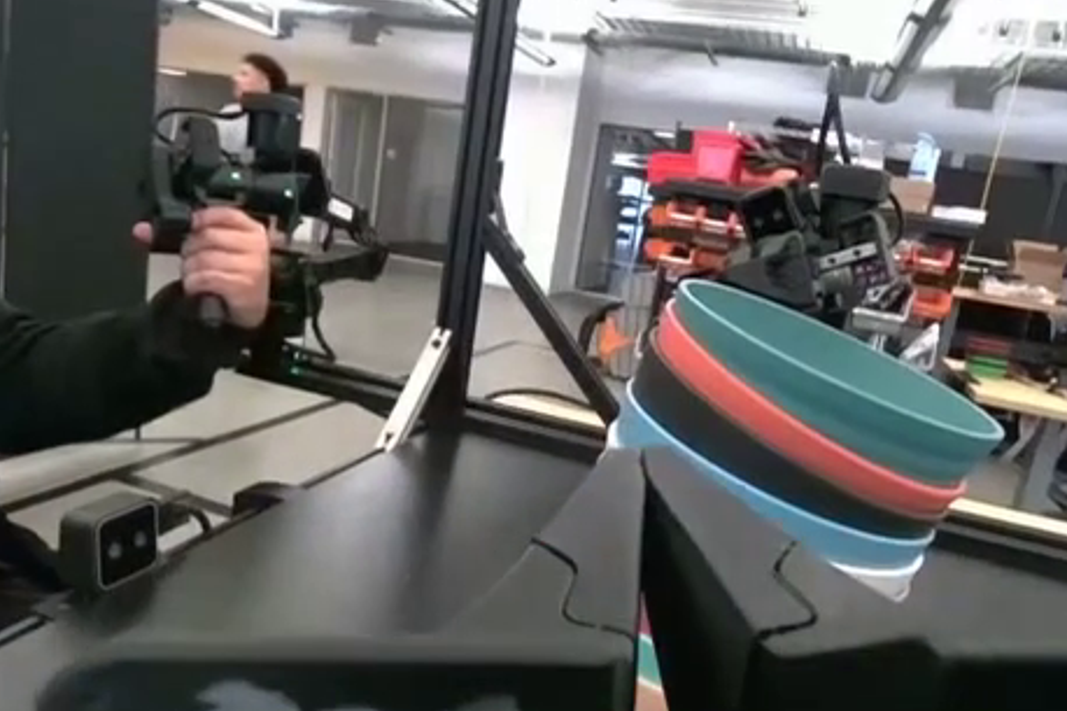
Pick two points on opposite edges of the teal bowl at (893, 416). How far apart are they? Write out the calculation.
True size ≈ 12.7 cm
Opposite edges: (677, 304), (979, 459)
Size in pixels = sqrt((979 - 677)^2 + (459 - 304)^2) = 339 px
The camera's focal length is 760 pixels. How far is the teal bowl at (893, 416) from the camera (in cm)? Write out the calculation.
Distance from the camera = focal length * true size / size in pixels = 760 * 12.7 / 339 = 28.5 cm
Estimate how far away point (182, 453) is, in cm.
245.6
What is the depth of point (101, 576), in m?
0.416
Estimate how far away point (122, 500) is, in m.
0.440
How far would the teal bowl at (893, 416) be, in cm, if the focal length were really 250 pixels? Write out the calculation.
Distance from the camera = focal length * true size / size in pixels = 250 * 12.7 / 339 = 9.4 cm
